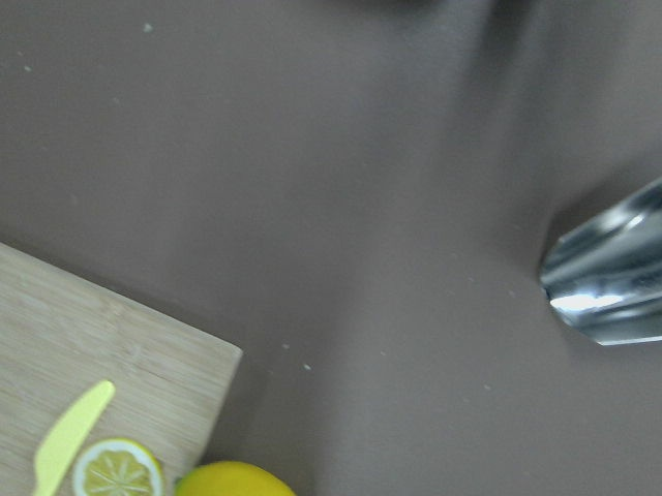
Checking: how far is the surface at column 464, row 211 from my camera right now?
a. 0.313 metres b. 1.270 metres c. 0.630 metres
a. 0.313 metres

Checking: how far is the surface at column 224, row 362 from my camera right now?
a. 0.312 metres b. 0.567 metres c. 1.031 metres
a. 0.312 metres

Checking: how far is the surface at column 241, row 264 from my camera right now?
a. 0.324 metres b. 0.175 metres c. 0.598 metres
a. 0.324 metres

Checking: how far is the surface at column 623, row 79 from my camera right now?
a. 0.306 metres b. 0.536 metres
a. 0.306 metres

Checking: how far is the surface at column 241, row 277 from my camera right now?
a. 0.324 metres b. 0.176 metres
a. 0.324 metres

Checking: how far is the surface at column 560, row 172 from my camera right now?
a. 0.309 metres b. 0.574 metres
a. 0.309 metres

